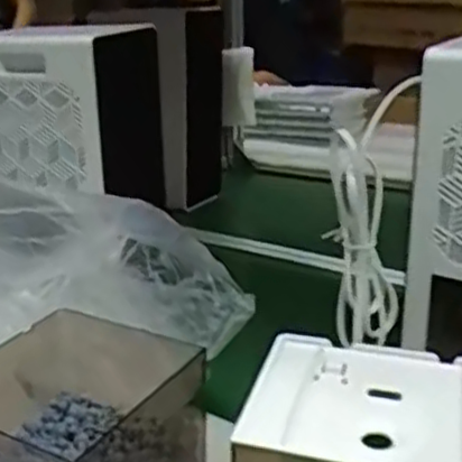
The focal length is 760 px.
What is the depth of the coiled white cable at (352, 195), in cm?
65.3
